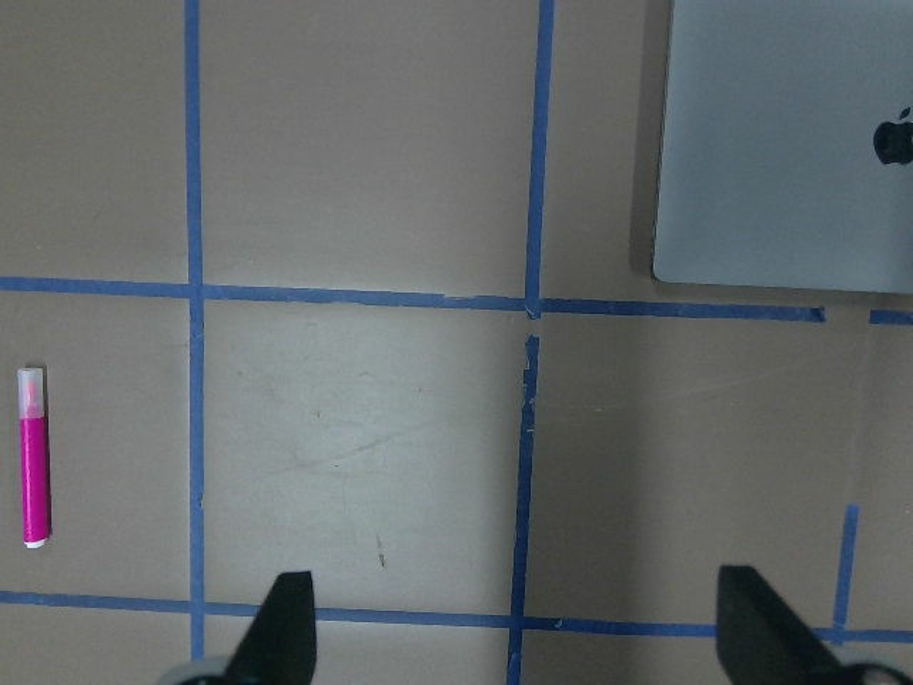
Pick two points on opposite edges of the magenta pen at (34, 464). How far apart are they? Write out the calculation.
Real span ≈ 13.3 cm
Edge pixels: (31, 368), (37, 546)
Span in the image = √((37 − 31)² + (546 − 368)²) = 178 px
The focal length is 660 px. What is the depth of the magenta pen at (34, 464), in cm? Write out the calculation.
Depth = focal length × real span / span in the image = 660 × 13.3 / 178 = 49.3 cm
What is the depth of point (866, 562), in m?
0.488
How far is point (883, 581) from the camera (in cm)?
48.9
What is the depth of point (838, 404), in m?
0.474
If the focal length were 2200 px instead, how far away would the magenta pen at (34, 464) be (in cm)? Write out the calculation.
Depth = focal length × real span / span in the image = 2200 × 13.3 / 178 = 164.4 cm
